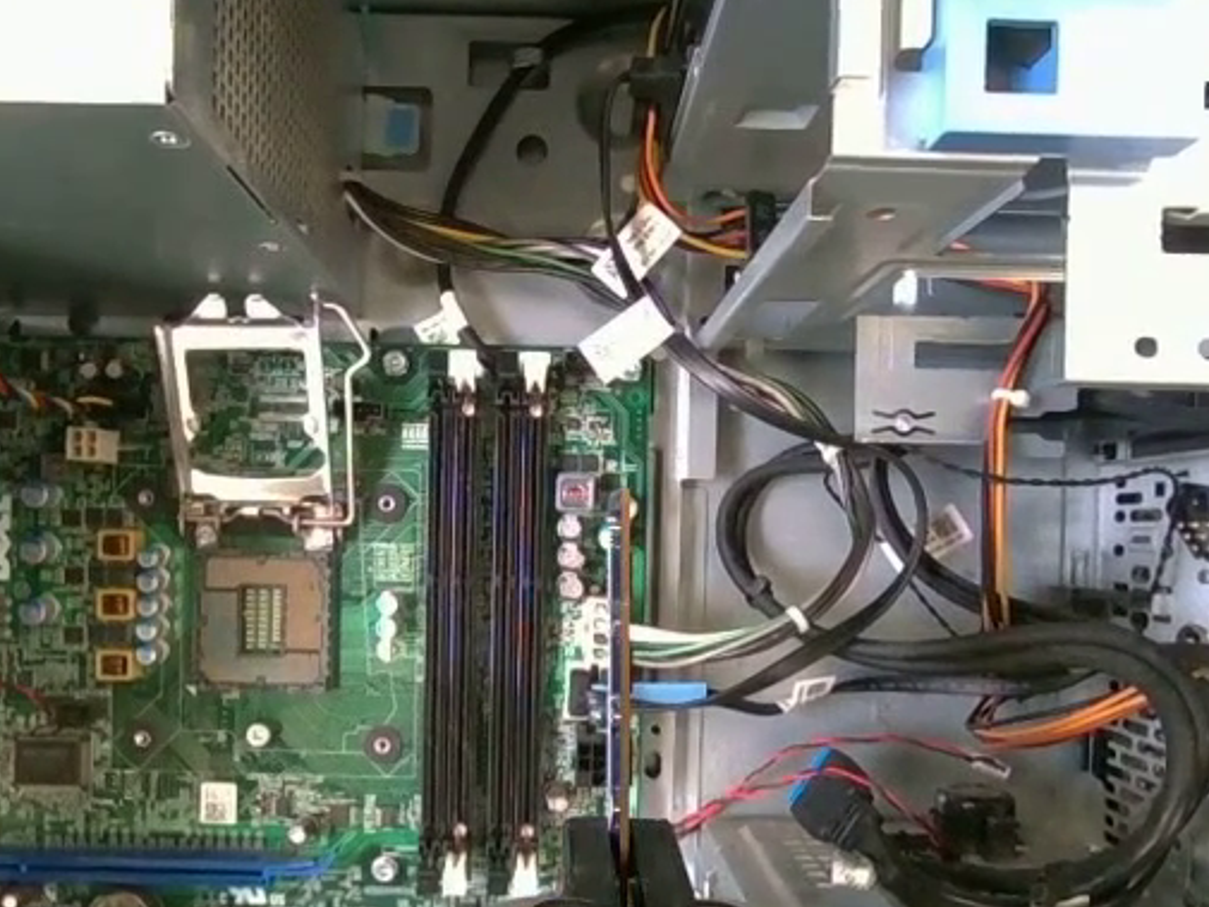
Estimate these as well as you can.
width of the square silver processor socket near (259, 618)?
~0.040 m
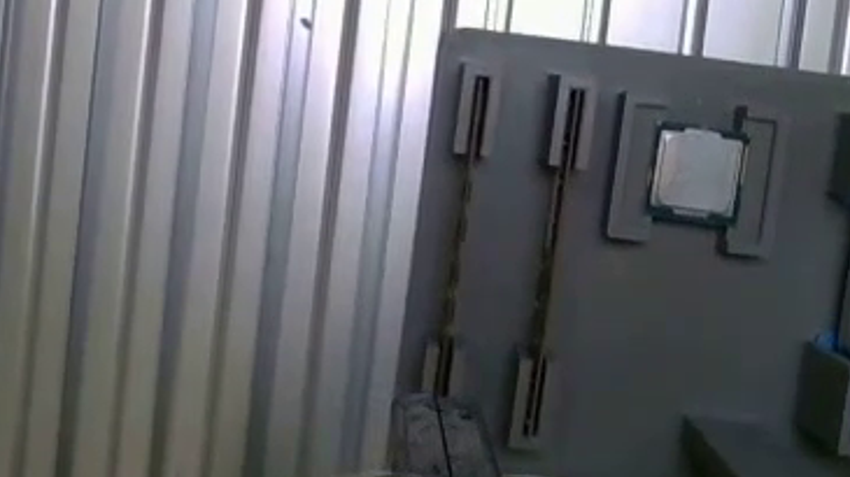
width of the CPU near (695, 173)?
~0.033 m
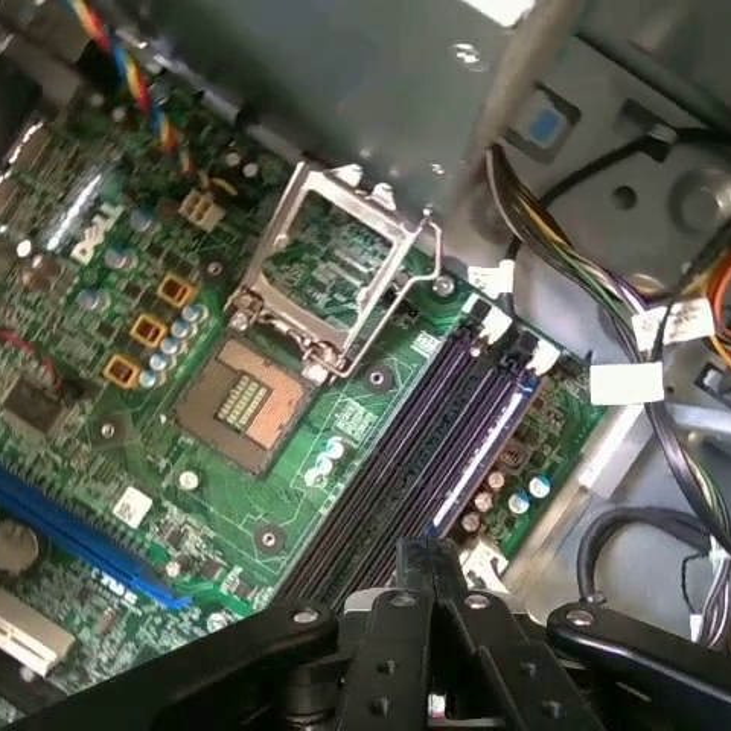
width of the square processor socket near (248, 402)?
~0.041 m
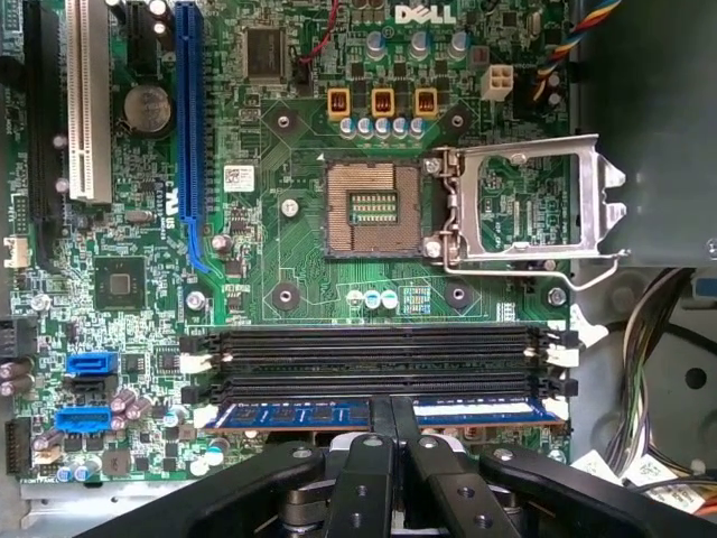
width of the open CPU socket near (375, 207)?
~0.039 m
